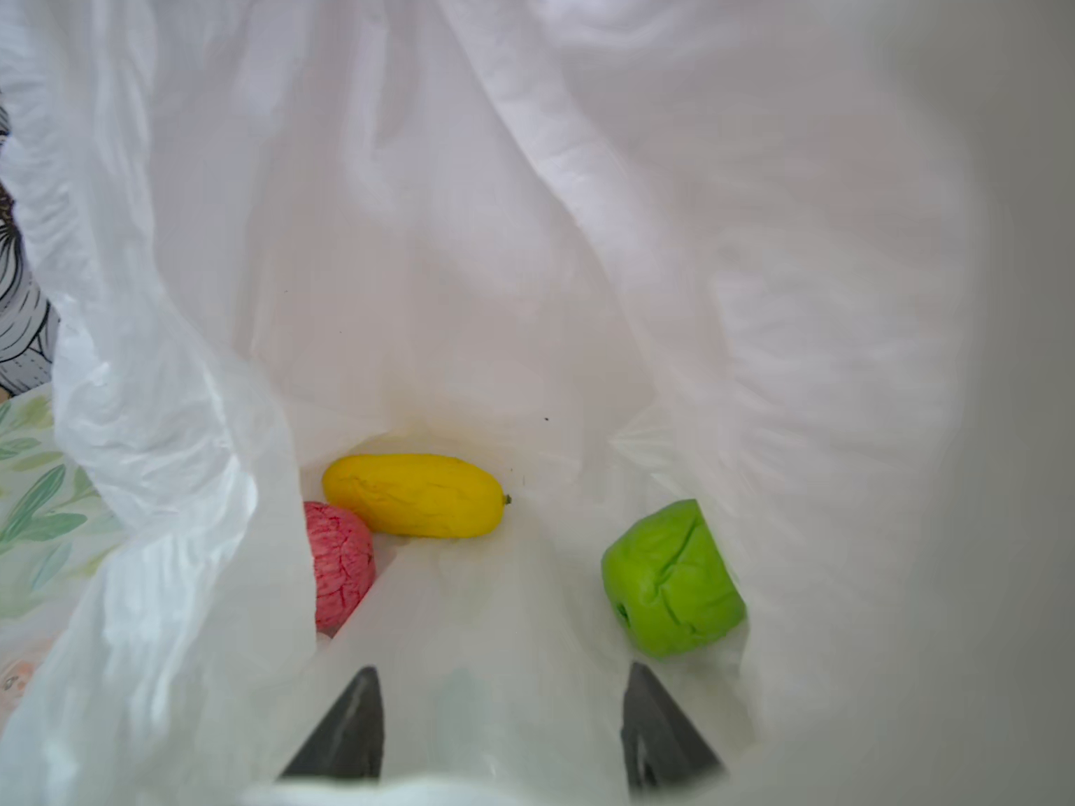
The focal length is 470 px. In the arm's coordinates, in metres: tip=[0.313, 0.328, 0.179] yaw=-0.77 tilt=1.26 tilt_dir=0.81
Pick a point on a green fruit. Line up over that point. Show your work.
Green fruit: at (672, 580)
Spot straight below the gripper: below the image
Offset right in the image ≈ 0.079 m
Offset up in the image ≈ 0.079 m
Image right, in the arm's axes = (cos(yaw), sin(yaw)) = (cos(-0.77), sin(-0.77)) = (0.718, -0.696)
Image up, in the arm's axes = (-sin(yaw), cos(yaw)) = (0.696, 0.718)
Move = offset right × image right + offset up × image up = 0.079 × (0.718, -0.696) + 0.079 × (0.696, 0.718) = (0.112, 0.002) m
New position = tip + move = (0.313, 0.328) + (0.112, 0.002) = (0.425, 0.330) m
Length of the move = √(0.112² + 0.002²) = 0.112 m
Lined up already (within 0.02 m)? 0.112 ≥ 0.02, so no
